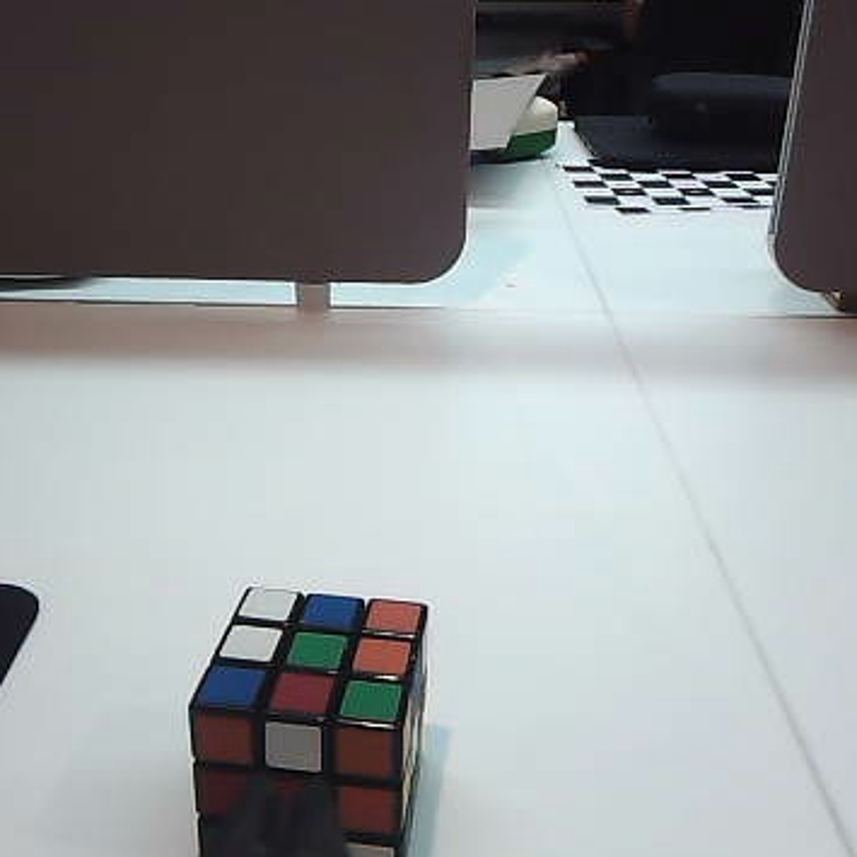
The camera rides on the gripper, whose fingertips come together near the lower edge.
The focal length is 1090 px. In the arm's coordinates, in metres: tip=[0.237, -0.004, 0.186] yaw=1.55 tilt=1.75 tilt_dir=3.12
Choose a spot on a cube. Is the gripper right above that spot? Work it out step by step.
Cube: pixel (310, 694)
Going straight down, the gripper lands: below the image
Gap right in the image: about -0.014 m
Gap up in the image: about 0.168 m
Image right, in the arm's axes = (cos(yaw), sin(yaw)) = (cos(1.55), sin(1.55)) = (0.021, 1.000)
Image up, in the arm's axes = (-sin(yaw), cos(yaw)) = (-1.000, 0.021)
Move = gap right * image right + gap up * image up = -0.014 * (0.021, 1.000) + 0.168 * (-1.000, 0.021) = (-0.168, -0.010) m
New position = tip + move = (0.237, -0.004) + (-0.168, -0.010) = (0.069, -0.014) m
Distance to move = sqrt((-0.168)^2 + (-0.010)^2) = 0.168 m
Lined up (within 0.02 m)? 0.168 >= 0.02, so no
